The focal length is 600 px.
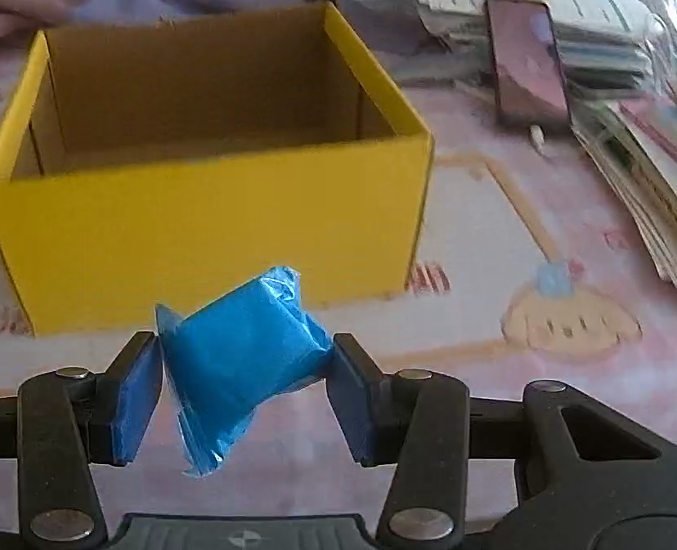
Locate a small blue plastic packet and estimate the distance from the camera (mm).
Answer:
(241,354), 136 mm

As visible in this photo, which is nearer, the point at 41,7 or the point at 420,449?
the point at 420,449

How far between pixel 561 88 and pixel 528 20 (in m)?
0.089

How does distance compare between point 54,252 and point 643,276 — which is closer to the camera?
point 54,252

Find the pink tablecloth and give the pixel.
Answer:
(572,370)

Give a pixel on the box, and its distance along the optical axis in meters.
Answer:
(204, 231), 0.319 meters

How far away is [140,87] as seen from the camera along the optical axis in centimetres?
46.3

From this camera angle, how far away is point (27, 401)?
3.28 inches

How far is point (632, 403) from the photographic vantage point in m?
0.351

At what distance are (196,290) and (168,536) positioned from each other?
30.2 centimetres

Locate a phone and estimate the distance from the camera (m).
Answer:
[531,64], 0.565 m

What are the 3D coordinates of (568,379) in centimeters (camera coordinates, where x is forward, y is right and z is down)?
(36.0, 14.4, 6.7)

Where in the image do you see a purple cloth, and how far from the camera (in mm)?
[139,2], 618 mm

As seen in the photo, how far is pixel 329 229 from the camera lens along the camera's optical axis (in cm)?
34.3

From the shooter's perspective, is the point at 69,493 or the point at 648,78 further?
the point at 648,78

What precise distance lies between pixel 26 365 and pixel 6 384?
0.70 inches

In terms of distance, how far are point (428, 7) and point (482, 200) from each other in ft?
0.819

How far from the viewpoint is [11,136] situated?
312 millimetres

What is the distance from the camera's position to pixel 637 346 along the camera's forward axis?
0.381 meters

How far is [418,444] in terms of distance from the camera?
3.18 inches

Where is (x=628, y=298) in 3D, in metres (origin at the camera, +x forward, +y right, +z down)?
(0.412, 0.212, 0.022)

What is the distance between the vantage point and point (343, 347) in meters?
0.135
